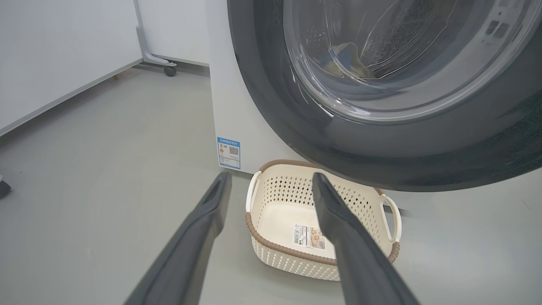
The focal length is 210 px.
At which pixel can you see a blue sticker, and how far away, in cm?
column 228, row 153, 59.0 cm

